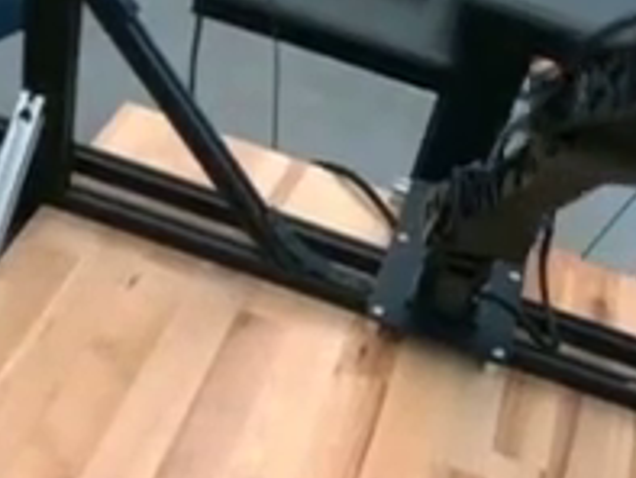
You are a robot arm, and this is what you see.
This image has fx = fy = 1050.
> what is distance between point (140, 156) and point (14, 379)
(Unit: millimetres) Reply in plain English.
My estimate is 292 mm.
> How far away from the viewer does point (369, 256) sit (millimetres)? Reply in plain English.
950 mm or so.
> Distance, point (272, 389) to point (369, 256) (millimetres)? Reply in plain English.
I'd say 186 mm.
> For point (140, 156) and point (14, 379), how much farther from the camera is the first (millimetres)? Reply in plain English.
Point (140, 156) sits 223 mm further back.
> What's the depth to point (489, 17) (millimetres)? Reply in plain English.
That's 1143 mm.
> Which is further off, point (272, 389) or point (615, 289)? Reply in plain English.
That would be point (615, 289).
> what depth is point (133, 369) at
(Unit: millimetres) Reply in plain English.
Point (133, 369) sits about 801 mm away.
